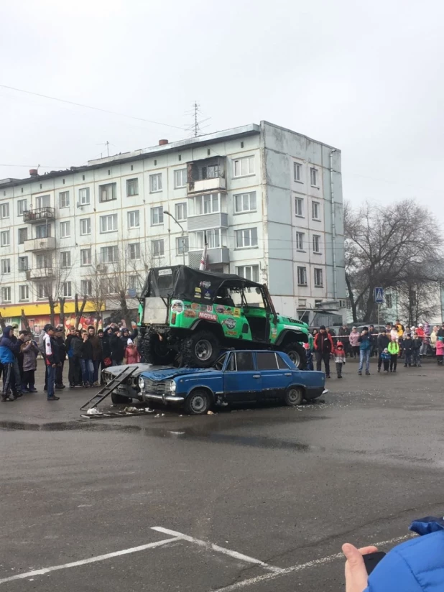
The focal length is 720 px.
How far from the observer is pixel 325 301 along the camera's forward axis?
56375 mm

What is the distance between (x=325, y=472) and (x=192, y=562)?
3707 mm

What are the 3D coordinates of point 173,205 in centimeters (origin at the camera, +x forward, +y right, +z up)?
(5856, -394, 738)

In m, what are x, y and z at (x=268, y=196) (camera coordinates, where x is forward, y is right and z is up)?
(53.72, 3.45, 7.41)

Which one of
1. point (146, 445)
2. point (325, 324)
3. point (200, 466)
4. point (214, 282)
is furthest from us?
point (325, 324)

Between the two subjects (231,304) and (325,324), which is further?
(325,324)

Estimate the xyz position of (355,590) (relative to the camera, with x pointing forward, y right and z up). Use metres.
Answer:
(2.37, 0.44, -0.97)

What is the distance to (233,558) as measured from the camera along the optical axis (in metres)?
5.52

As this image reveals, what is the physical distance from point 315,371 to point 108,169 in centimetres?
4844

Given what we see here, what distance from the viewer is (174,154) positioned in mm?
58031

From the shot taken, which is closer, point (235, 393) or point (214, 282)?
point (235, 393)

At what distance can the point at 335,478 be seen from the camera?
8.43 metres

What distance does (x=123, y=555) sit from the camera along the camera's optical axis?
5.60m

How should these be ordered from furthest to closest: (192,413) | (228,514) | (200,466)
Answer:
(192,413)
(200,466)
(228,514)

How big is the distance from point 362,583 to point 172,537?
3.98 metres

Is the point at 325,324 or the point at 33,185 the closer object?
the point at 325,324

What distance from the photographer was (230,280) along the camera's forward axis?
20469 millimetres

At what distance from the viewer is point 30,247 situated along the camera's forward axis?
66688 millimetres

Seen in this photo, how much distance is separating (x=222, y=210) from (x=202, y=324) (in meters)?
37.1

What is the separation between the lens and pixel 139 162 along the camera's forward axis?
197 ft

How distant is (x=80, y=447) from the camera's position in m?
11.1

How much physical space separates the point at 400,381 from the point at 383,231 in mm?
36688

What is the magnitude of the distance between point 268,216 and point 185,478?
45998 mm
